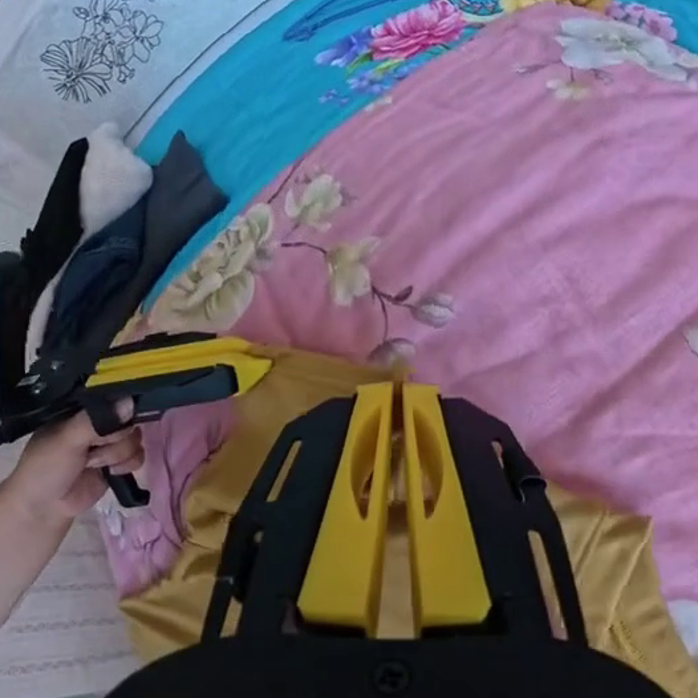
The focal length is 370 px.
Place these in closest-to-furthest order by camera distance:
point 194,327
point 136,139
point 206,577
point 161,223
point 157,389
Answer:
point 157,389 < point 206,577 < point 194,327 < point 161,223 < point 136,139

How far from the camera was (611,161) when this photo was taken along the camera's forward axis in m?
0.174

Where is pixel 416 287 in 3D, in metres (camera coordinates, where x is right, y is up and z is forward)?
(0.040, 0.037, 0.220)

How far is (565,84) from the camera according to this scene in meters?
0.205

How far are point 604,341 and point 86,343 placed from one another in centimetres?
57.0

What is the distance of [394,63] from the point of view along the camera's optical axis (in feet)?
1.104

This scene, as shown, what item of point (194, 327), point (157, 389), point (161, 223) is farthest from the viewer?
point (161, 223)

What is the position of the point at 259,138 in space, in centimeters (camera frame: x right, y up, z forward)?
(-11.1, 25.0, 40.4)

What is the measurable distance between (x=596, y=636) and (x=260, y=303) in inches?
12.16

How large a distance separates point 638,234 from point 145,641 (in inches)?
19.74

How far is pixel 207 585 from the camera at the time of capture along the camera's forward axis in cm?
22.6

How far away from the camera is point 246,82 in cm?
48.7

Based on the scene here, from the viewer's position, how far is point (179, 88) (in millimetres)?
566

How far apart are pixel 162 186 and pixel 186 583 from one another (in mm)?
439

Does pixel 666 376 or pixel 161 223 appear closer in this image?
pixel 666 376

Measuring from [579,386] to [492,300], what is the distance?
6.5 centimetres

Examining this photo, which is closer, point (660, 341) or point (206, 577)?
point (660, 341)

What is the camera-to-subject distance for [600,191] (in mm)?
173

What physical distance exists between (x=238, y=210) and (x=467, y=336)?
28.8 cm

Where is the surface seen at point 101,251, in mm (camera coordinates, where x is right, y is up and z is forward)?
(-278, 113, 364)

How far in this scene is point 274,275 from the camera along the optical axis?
29.8 cm

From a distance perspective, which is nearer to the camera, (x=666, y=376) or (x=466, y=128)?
(x=666, y=376)

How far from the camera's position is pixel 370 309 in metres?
0.233
